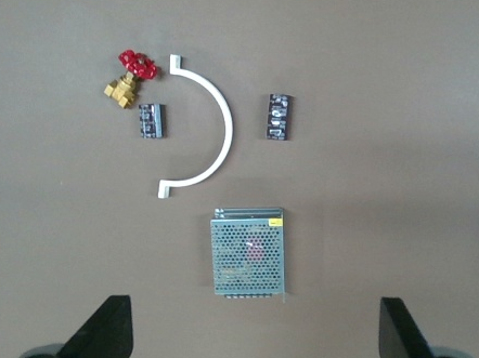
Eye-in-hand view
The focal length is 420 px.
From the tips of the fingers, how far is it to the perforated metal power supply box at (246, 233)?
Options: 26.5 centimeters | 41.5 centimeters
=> 41.5 centimeters
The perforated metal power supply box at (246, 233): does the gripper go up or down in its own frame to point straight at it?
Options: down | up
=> down
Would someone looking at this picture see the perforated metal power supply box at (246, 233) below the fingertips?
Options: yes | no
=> no
